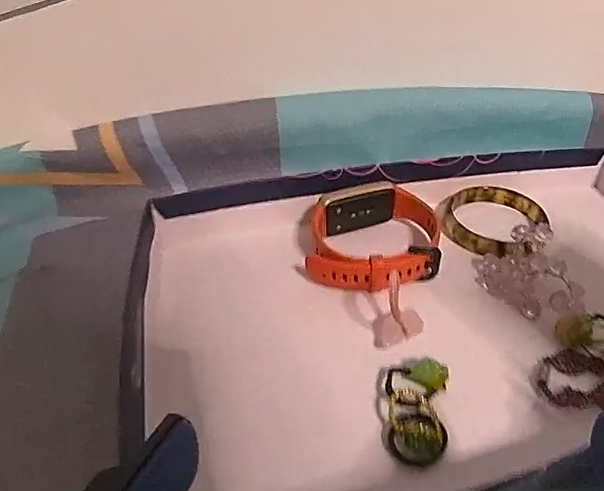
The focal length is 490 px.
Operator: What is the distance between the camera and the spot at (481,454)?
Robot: 15.7 cm
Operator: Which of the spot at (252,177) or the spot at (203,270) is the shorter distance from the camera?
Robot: the spot at (203,270)
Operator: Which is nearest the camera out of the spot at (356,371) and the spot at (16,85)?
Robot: the spot at (356,371)
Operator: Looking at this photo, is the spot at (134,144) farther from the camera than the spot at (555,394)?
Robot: yes
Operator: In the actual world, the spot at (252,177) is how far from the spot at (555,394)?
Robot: 24.0 cm
